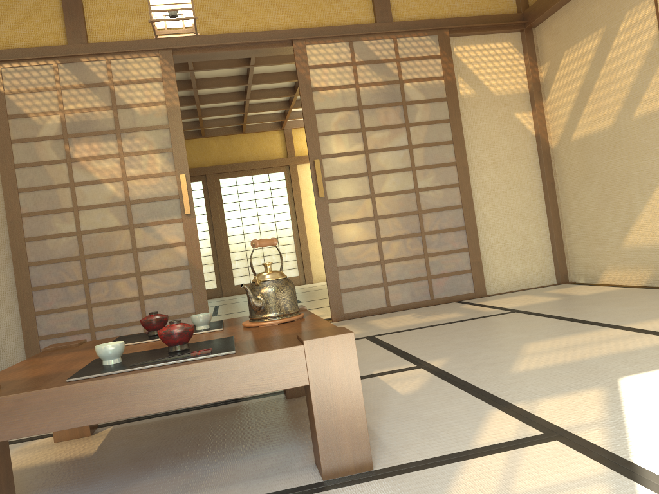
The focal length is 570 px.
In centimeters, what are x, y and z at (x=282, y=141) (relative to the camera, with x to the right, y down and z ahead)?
(-86, -195, 1056)

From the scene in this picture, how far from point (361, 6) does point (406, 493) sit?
4.32 metres

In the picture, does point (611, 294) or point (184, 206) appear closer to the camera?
point (611, 294)

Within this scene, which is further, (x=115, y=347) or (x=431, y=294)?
(x=431, y=294)

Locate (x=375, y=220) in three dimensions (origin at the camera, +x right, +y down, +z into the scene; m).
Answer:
(0.37, -0.21, 4.61)

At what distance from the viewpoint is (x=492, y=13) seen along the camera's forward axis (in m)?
4.96

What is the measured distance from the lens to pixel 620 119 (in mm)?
4091

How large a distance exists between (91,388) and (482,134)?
4.25 meters

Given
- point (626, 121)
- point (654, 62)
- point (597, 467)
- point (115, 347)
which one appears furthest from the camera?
point (626, 121)

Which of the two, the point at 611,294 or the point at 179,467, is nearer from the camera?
the point at 179,467

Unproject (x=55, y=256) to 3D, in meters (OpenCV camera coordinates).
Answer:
(-2.00, 0.07, 4.18)

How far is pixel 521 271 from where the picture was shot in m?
4.93

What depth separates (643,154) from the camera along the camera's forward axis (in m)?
3.91

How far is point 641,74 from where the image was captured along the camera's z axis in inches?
151

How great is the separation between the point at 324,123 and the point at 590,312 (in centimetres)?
243

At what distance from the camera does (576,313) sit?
329 centimetres

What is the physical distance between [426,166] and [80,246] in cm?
276

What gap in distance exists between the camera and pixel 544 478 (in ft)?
4.10

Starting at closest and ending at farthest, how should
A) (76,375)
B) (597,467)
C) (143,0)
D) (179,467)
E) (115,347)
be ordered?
(597,467), (76,375), (115,347), (179,467), (143,0)

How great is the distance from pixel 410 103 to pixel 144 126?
6.93 feet

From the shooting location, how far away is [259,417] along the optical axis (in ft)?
6.78

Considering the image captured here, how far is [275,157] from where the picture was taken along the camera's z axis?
10.5 meters

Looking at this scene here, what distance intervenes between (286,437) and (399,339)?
5.18 feet
